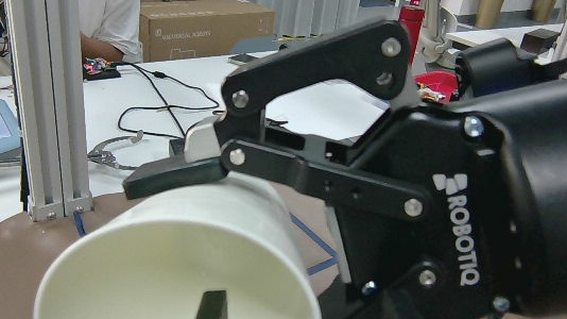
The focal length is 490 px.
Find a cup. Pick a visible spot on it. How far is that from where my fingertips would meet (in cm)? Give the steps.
Where the fingertips would meet: at (312, 316), depth ≈ 16.0 cm
Cup: at (119, 296), depth ≈ 15.8 cm
Ahead = object depth - fingertip depth = 15.8 - 16.0 = -0.2 cm
Right of the fingertips ≈ -6.2 cm
Down from the fingertips ≈ -0.7 cm
Distance = √(ahead² + right² + down²) = √((-0.2)² + (-6.2)² + (-0.7)²) = 6.2 cm
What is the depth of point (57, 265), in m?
0.15
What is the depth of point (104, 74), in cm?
120.8
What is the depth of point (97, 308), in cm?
15.7
